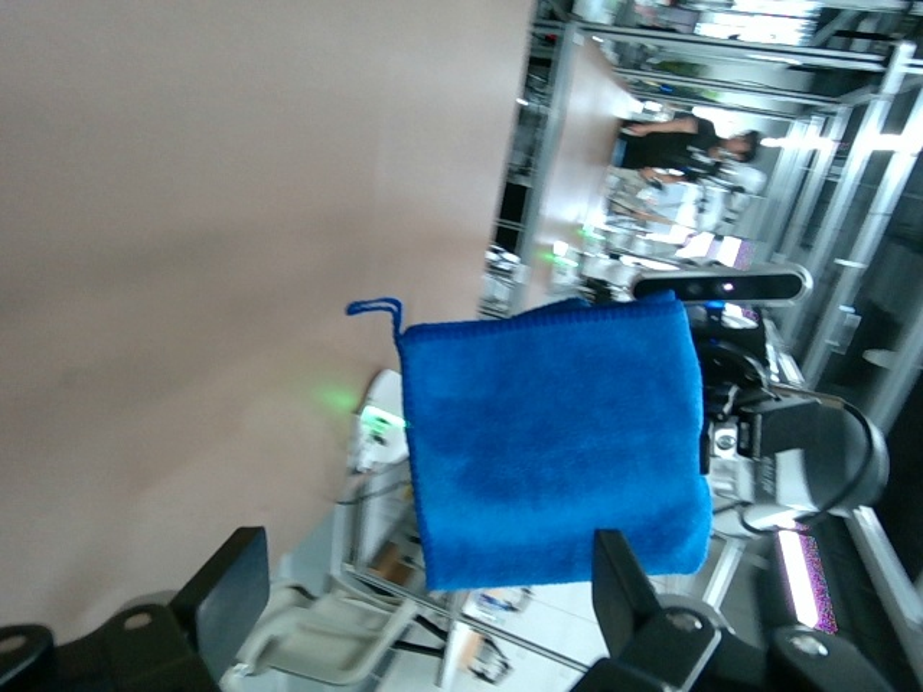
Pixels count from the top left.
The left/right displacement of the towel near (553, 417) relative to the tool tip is 45 mm right.
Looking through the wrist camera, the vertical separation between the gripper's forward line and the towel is 31 mm up.
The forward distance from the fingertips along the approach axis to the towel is 62 mm.
